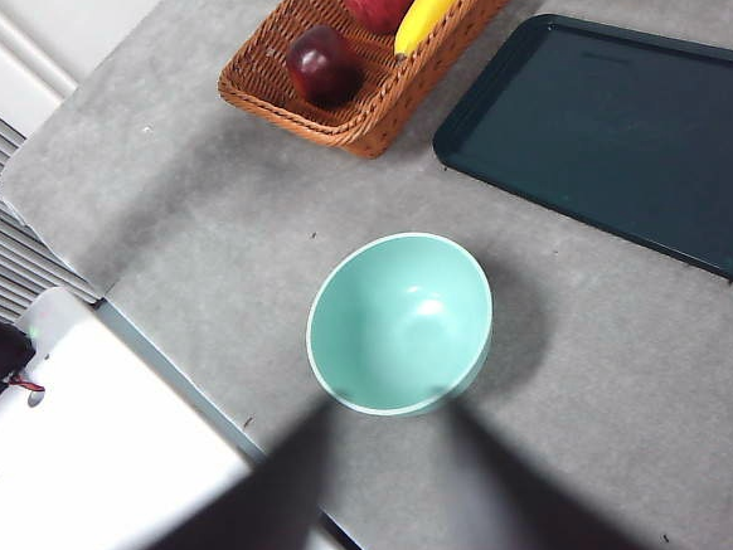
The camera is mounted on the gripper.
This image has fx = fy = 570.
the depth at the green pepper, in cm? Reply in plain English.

I can't tell, because I don't see any green pepper.

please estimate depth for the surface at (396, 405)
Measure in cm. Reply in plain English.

34.0 cm.

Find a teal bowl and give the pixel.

(399, 324)

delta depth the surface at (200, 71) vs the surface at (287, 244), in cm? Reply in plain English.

17.7 cm more distance.

